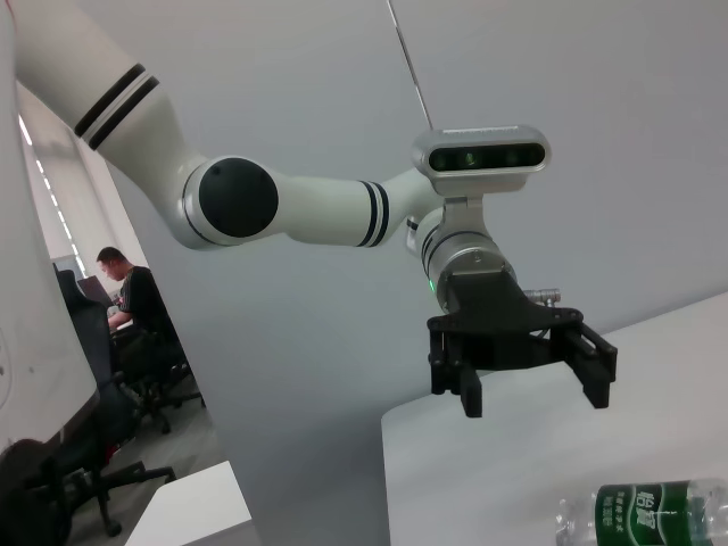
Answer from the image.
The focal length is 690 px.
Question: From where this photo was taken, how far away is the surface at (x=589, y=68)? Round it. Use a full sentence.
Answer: From the lens, the surface at (x=589, y=68) is about 35 inches away.

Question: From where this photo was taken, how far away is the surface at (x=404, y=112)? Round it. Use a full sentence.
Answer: From the lens, the surface at (x=404, y=112) is about 35 inches away.

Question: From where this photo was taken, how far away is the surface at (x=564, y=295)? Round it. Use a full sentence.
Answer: From the lens, the surface at (x=564, y=295) is about 36 inches away.

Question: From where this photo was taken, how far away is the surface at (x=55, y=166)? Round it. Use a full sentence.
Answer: From the lens, the surface at (x=55, y=166) is about 157 inches away.

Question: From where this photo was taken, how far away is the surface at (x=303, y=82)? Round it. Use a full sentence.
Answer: From the lens, the surface at (x=303, y=82) is about 34 inches away.

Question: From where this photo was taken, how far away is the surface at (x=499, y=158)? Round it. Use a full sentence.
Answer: From the lens, the surface at (x=499, y=158) is about 20 inches away.

